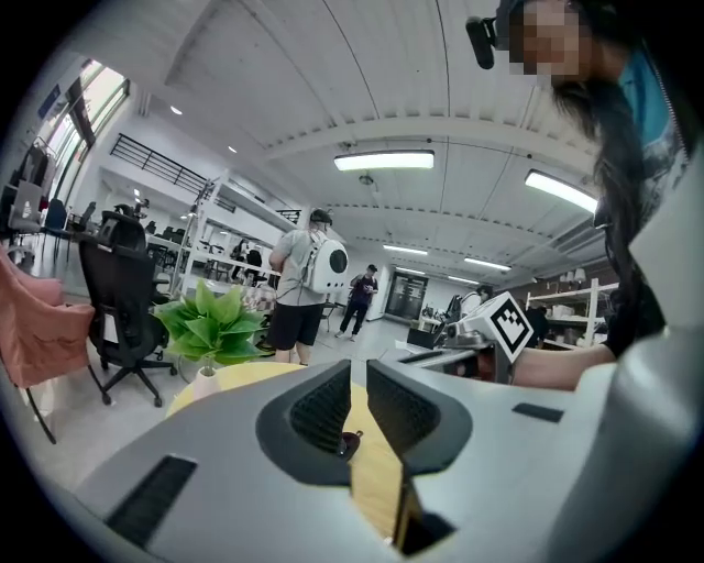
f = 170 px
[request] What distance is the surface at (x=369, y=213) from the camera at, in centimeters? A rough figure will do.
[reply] 361 centimeters
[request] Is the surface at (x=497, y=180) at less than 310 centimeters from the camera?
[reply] Yes
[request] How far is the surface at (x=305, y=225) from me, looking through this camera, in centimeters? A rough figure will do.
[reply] 337 centimeters
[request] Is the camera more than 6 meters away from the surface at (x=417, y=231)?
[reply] No
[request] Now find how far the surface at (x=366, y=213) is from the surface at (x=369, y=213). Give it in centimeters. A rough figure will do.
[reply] 5 centimeters
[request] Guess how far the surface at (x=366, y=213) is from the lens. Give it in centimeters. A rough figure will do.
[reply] 363 centimeters
